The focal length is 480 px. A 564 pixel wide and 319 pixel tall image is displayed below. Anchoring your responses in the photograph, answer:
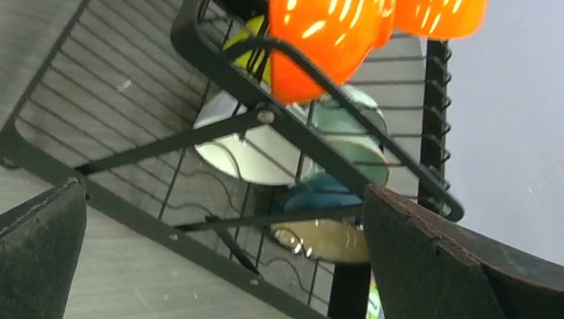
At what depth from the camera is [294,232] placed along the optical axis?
550mm

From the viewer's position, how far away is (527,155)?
2.847 feet

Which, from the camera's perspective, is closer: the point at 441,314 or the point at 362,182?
the point at 441,314

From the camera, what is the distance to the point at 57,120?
0.385 metres

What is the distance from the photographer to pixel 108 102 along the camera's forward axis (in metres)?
0.422

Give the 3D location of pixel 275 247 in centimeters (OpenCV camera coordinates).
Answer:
(-0.8, 10.0, 55.2)

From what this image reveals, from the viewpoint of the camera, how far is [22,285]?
0.097 meters

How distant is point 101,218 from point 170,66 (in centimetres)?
17.8

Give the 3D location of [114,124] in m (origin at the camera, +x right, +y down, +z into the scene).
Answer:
(-0.155, -0.032, 0.424)

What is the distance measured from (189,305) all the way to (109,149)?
16.6 centimetres

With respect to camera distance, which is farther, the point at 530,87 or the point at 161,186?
the point at 530,87

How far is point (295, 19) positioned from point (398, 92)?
69.6cm

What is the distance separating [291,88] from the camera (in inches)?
8.75

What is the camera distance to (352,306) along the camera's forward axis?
54.3 cm

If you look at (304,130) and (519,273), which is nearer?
(519,273)

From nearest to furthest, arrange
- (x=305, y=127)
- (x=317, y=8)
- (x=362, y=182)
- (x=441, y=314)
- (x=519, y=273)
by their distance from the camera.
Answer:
(x=519, y=273)
(x=441, y=314)
(x=317, y=8)
(x=305, y=127)
(x=362, y=182)

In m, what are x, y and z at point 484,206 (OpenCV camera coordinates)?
(0.362, 0.084, 0.905)

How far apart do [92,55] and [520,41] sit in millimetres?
775

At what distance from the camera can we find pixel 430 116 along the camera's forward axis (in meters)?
0.350

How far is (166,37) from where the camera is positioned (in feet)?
1.613

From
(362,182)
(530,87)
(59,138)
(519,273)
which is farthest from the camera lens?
(530,87)

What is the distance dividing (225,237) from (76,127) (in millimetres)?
159

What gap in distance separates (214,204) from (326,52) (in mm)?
304
